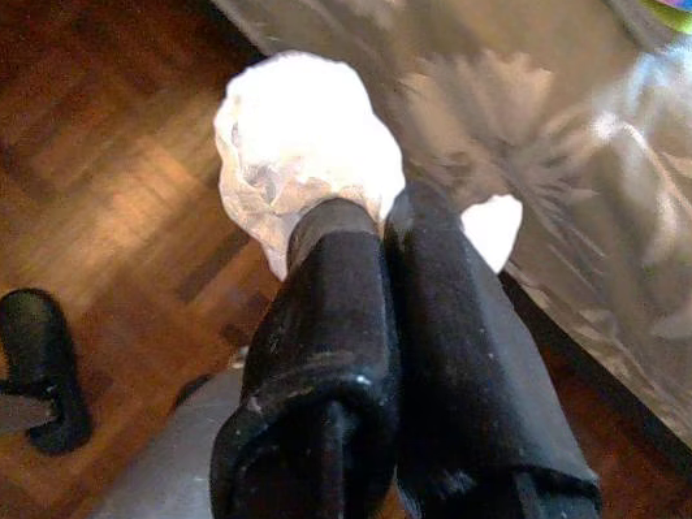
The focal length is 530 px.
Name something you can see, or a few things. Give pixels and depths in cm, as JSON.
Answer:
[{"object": "crumpled white paper wad", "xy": [299, 145], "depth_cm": 9.4}]

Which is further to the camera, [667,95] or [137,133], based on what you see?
[137,133]

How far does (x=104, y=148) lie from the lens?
0.643m

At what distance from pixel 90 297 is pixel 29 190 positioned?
0.146 m

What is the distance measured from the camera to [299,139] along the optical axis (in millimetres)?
95

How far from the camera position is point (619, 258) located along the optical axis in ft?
1.190

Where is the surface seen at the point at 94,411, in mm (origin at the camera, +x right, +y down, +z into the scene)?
(-314, 190, 654)

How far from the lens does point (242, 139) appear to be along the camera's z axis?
0.326 ft

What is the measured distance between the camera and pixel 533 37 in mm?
267

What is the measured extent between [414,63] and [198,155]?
387mm

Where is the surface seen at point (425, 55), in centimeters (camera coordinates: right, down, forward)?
(4.9, -12.5, 32.4)

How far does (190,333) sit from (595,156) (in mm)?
519

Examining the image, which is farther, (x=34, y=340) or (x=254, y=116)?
(x=34, y=340)

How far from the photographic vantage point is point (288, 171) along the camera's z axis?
0.094 metres

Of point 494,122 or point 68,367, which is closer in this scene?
point 494,122

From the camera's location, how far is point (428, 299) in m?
0.060

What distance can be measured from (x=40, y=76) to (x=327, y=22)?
44.2 centimetres

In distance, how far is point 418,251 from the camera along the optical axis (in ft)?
0.222
